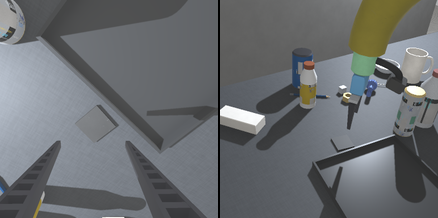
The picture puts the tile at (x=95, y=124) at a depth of 20 cm.
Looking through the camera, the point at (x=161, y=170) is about 24 cm away.
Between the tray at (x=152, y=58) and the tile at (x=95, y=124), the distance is 12 cm.
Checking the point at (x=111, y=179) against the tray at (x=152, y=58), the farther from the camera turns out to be the point at (x=111, y=179).
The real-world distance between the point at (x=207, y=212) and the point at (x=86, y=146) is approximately 29 cm.
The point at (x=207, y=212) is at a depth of 29 cm.
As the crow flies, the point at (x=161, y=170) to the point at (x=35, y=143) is 23 cm.
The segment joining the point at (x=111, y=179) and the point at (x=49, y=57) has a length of 23 cm.
